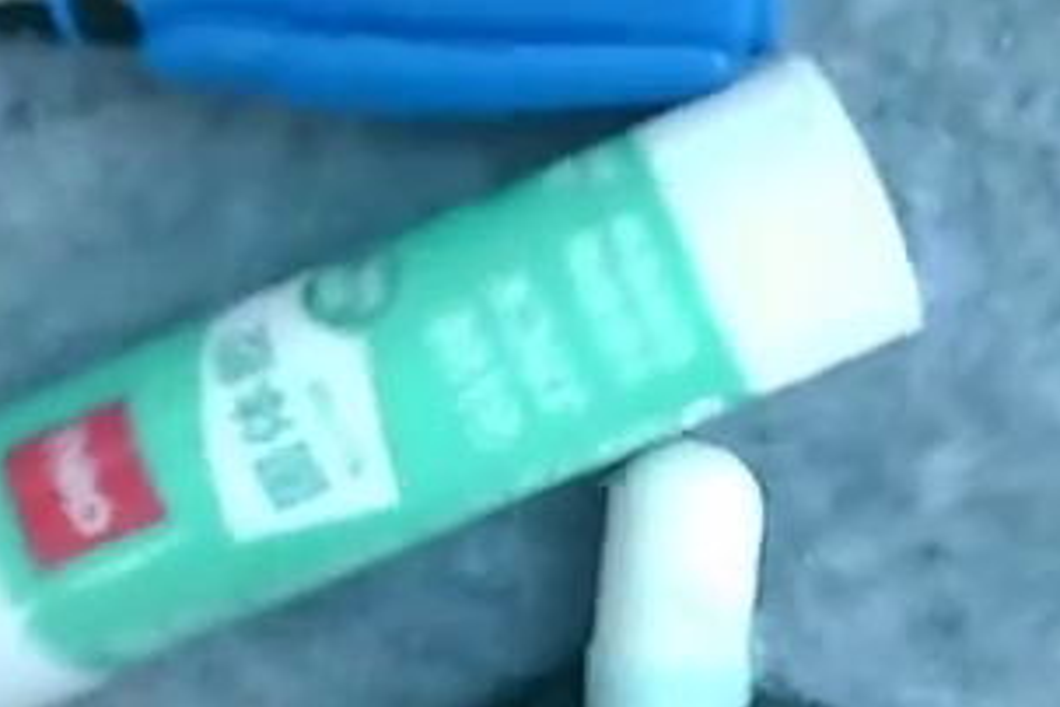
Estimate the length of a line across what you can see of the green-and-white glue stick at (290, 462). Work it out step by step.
Actual span ~ 1.8 cm
Edge pixels: (224, 313), (340, 575)
Apparent span = sqrt((340 - 224)**2 + (575 - 313)**2) = 287 px
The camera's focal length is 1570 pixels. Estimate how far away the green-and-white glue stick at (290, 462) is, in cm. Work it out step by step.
Distance from the camera = focal length * actual span / apparent span = 1570 * 1.8 / 287 = 9.8 cm
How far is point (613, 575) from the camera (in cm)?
11.4
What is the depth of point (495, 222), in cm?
10.0
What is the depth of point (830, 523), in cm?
11.7
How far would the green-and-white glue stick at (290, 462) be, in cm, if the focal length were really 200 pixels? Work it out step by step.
Distance from the camera = focal length * actual span / apparent span = 200 * 1.8 / 287 = 1.3 cm
